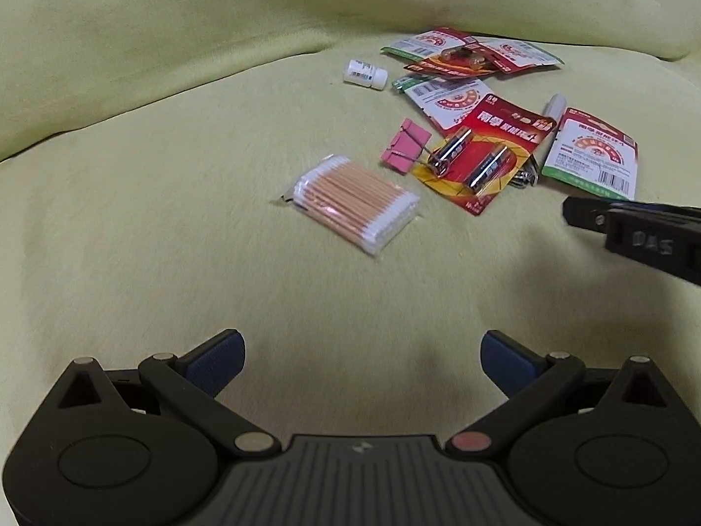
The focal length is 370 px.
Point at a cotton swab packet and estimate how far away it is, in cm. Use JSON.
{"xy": [356, 204], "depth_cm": 24.2}
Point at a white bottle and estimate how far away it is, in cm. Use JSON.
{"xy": [366, 74], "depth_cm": 37.9}
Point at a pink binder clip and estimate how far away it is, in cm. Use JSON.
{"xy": [405, 152], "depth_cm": 29.1}
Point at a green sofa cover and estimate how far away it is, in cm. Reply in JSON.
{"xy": [165, 231], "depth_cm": 24.7}
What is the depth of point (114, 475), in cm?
4.2
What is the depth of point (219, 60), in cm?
39.5
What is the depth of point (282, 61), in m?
0.424
